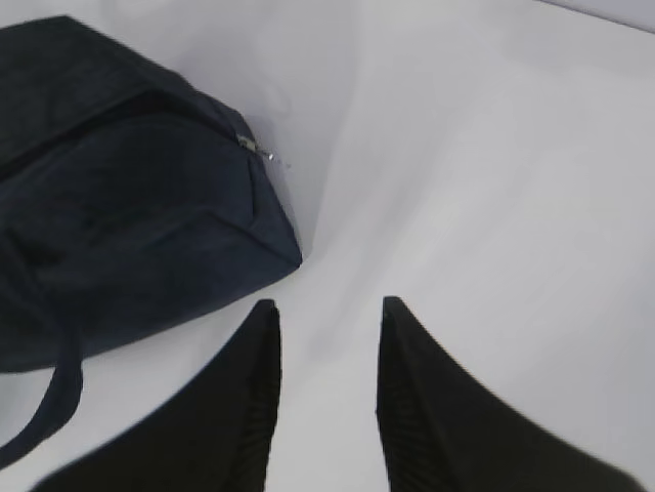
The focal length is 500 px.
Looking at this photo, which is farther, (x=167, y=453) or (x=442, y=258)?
(x=442, y=258)

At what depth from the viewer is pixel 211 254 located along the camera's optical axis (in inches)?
11.10

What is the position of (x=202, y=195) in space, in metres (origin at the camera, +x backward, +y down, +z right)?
(-0.263, -0.017, -0.067)

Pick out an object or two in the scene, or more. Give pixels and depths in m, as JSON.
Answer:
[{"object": "bag", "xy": [124, 185], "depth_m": 0.232}]

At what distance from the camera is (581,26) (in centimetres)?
33.1

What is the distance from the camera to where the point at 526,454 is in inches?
2.45

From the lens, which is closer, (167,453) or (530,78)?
(167,453)

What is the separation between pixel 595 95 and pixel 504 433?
31.4 cm

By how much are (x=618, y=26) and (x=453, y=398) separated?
33.6 centimetres

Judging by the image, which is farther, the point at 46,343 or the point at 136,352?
the point at 136,352

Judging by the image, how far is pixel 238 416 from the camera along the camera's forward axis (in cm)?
7.2

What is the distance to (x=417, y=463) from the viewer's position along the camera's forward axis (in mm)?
76

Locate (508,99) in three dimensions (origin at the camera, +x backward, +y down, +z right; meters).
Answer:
(-0.338, -0.085, 0.119)

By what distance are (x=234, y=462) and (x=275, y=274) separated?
26.7cm

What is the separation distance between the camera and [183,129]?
251mm

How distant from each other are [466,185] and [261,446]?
0.889ft

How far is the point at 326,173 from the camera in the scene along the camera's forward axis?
360mm

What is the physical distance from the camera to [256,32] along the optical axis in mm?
395
